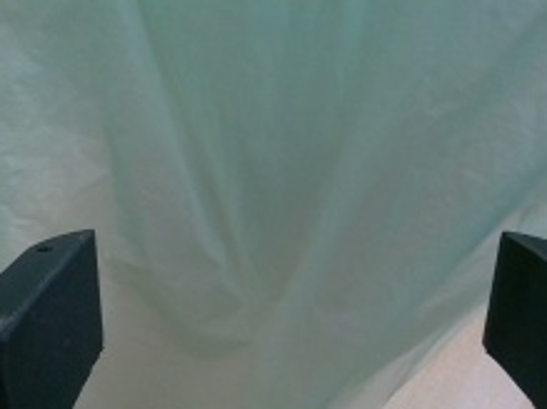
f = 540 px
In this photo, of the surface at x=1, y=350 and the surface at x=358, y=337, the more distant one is the surface at x=358, y=337.
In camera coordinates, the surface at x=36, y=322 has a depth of 7 centimetres.
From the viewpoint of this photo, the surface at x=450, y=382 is 18 centimetres away.
